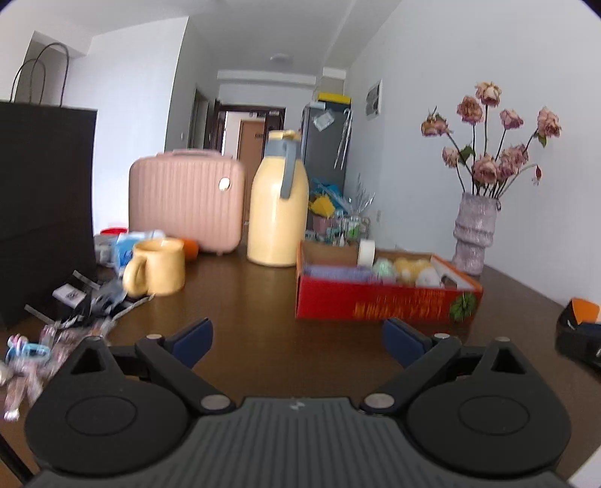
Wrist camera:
[request] Where in the image can you see the dark wooden table?
[reply] [255, 312]
[request] Do you think the pink case or the spot at pixel [147, 102] is closer to the camera?
[reply] pink case
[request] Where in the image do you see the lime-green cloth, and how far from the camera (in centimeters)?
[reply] lime-green cloth not visible
[request] Estimate depth: the spot at pixel [205, 71]. Report lengths in centimeters. Just the number.
[reply] 321.1
[request] Need the farther of the spot at pixel [486, 278] and the spot at pixel [422, 374] from the camera.
[reply] spot at pixel [486, 278]
